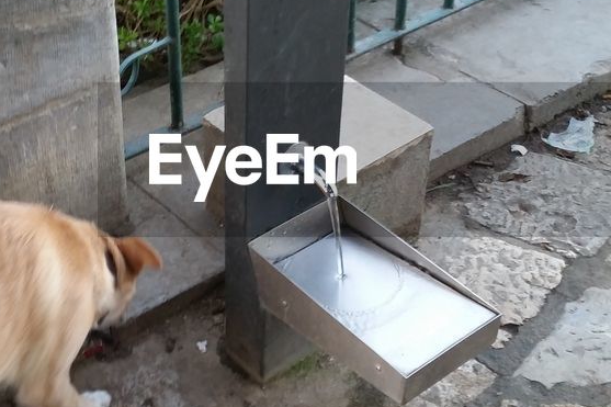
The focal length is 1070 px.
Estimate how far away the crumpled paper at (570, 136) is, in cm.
400.8
